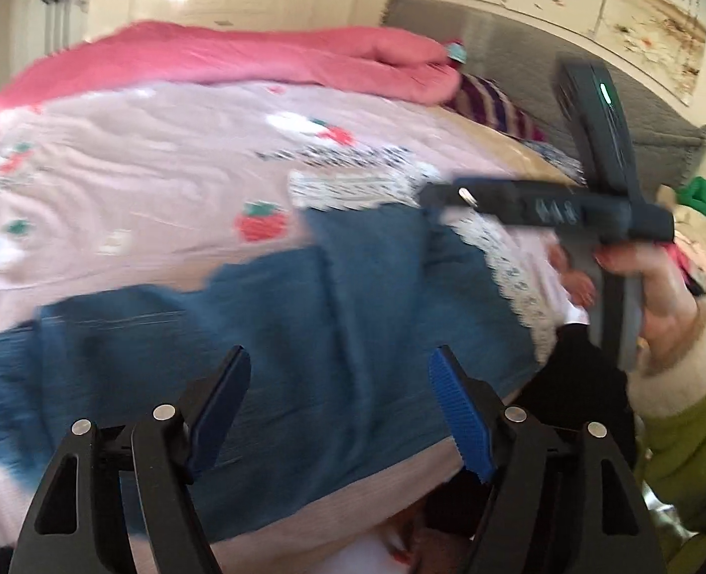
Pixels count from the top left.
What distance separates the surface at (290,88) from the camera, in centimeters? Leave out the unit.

60.3

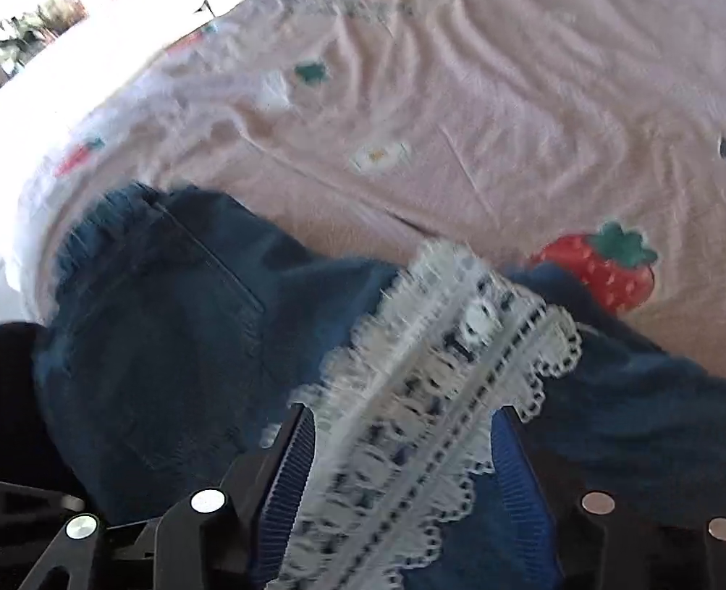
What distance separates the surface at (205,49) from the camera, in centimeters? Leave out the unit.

48.2

